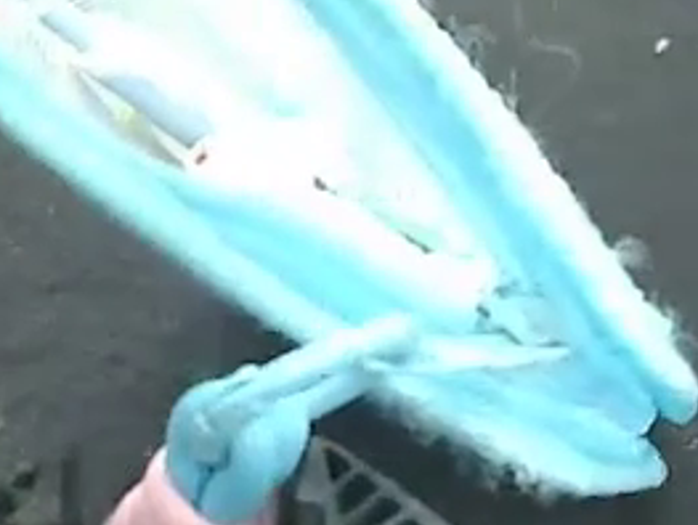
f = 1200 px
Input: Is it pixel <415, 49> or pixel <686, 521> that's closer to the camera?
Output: pixel <415, 49>
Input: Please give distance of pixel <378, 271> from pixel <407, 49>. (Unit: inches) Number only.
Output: 1.1
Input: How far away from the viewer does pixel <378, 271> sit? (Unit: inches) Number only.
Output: 6.0
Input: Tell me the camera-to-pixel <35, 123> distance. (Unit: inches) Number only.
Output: 5.9
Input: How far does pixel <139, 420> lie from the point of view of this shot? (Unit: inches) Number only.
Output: 10.4
